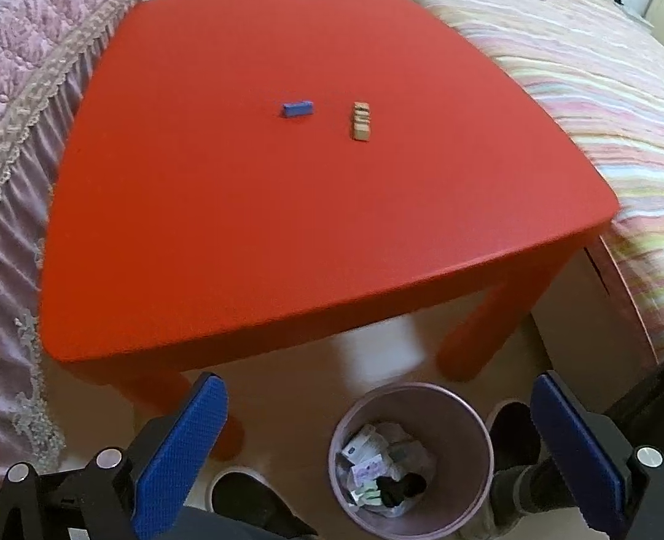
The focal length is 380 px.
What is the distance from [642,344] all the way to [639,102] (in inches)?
25.25

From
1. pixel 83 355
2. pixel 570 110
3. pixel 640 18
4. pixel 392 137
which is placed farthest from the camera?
pixel 640 18

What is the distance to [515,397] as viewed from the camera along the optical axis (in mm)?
646

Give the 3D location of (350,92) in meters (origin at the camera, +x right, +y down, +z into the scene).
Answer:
(0.015, -0.179, 0.352)

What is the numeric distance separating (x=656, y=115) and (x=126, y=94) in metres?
1.036

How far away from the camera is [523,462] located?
54.5 cm

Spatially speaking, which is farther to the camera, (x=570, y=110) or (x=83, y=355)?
(x=570, y=110)

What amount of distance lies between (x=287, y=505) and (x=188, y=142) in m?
0.533

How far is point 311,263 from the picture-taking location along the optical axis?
239 millimetres

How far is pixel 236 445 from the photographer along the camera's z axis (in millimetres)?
569

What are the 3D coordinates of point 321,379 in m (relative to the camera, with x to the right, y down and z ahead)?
(-0.021, 0.199, 0.666)

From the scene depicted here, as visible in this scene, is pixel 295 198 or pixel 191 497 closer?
pixel 295 198

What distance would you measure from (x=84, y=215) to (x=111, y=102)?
17.0 cm

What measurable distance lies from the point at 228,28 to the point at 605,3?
6.832 ft

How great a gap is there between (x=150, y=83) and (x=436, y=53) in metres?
0.357

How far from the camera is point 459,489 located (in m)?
0.447

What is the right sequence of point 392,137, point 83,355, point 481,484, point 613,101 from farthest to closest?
point 613,101
point 481,484
point 392,137
point 83,355

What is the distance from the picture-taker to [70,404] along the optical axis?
58.1 centimetres

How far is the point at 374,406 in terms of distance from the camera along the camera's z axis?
52.5cm

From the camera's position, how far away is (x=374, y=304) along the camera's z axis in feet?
0.782

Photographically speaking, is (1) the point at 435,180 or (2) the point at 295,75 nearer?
(1) the point at 435,180

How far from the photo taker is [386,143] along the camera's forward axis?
12.15 inches

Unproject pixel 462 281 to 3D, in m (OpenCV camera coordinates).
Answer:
(0.092, 0.008, 0.256)
